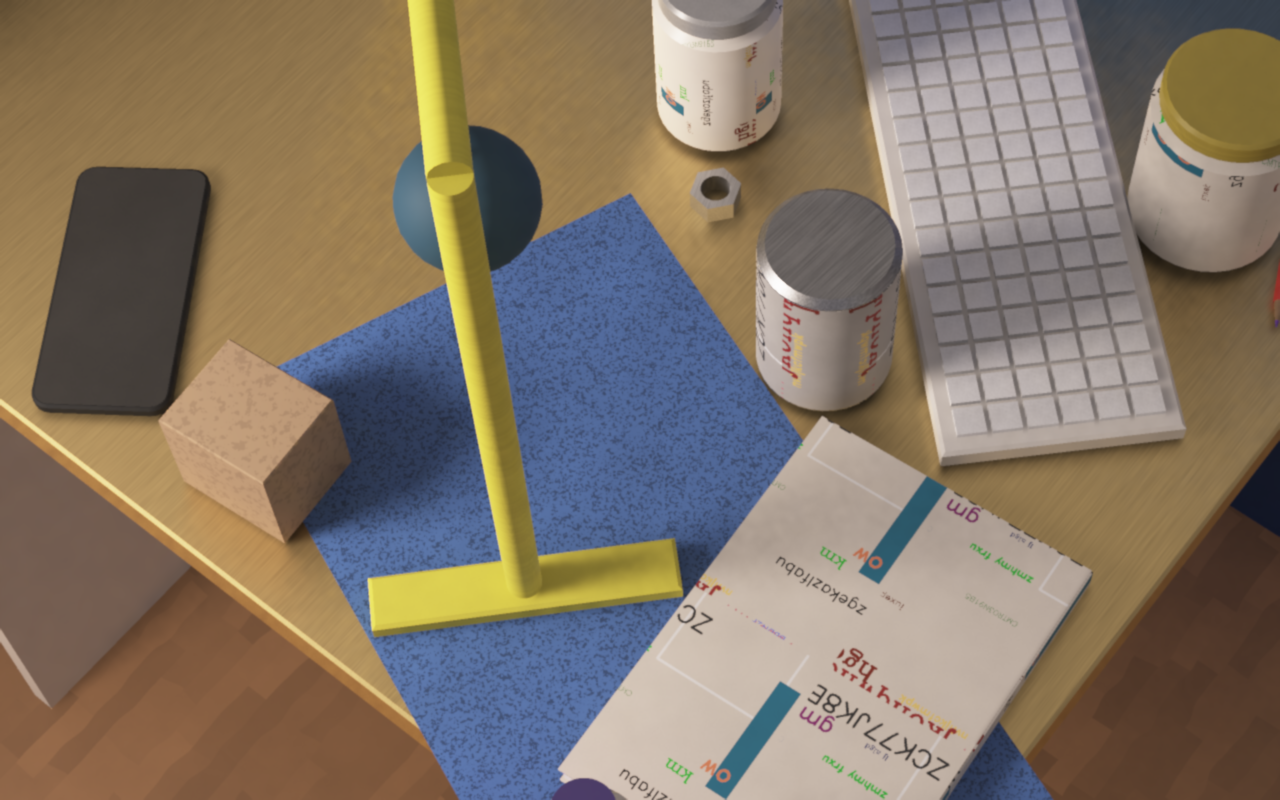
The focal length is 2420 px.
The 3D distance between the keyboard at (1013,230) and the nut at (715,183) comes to 17 centimeters.
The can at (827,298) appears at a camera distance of 121 centimeters.
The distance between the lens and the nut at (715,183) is 137 centimeters.
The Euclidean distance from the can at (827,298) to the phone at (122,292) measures 41 centimeters.
